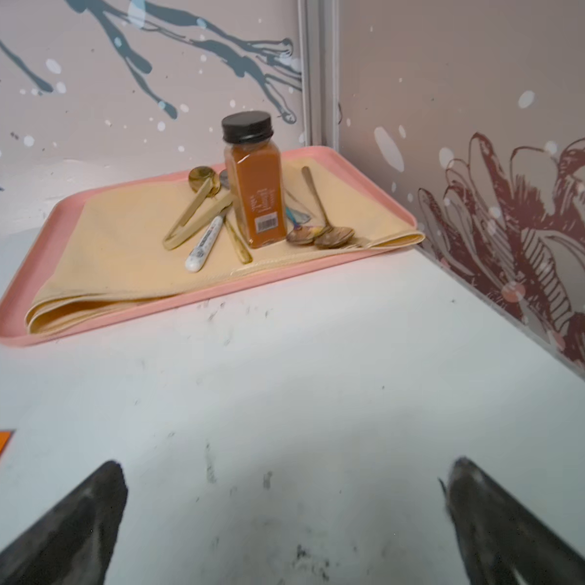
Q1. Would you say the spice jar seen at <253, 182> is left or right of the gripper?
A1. left

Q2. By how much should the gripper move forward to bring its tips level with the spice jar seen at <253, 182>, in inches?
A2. 9.1 in

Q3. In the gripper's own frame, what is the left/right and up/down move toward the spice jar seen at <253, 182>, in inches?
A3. 1.1 in to the left / 1.5 in up

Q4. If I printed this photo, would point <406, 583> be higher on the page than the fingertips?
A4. no

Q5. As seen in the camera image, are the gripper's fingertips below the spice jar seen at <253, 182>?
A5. yes

